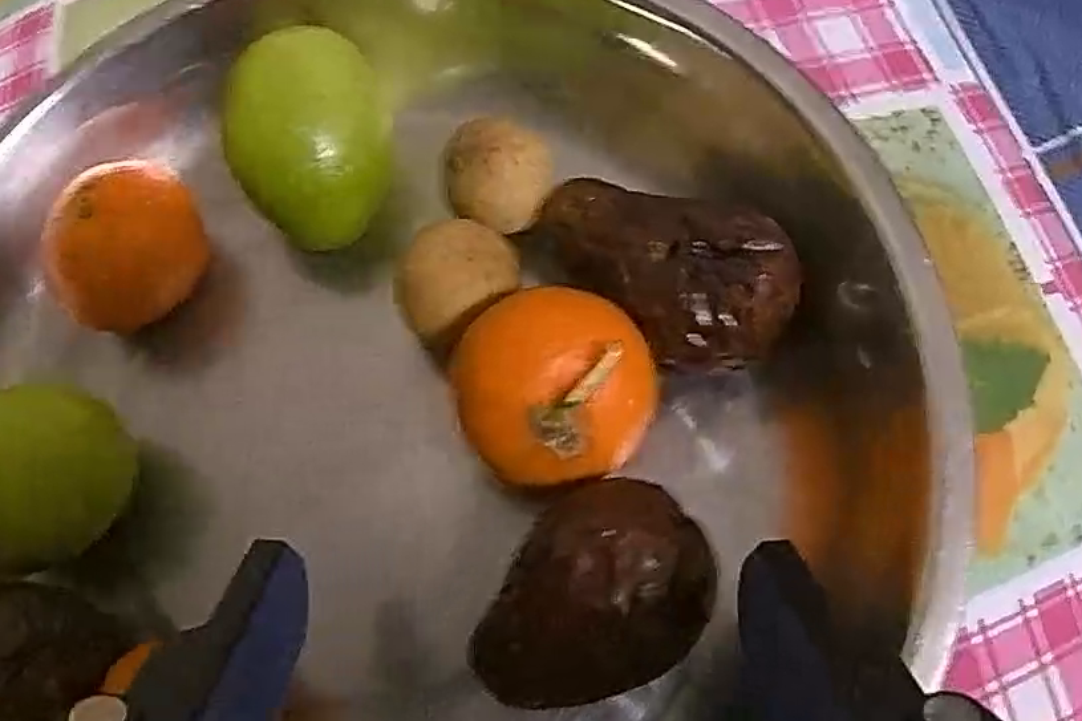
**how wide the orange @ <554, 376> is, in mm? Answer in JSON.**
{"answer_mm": 34}

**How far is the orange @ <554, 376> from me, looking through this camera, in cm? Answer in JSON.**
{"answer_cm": 13.2}

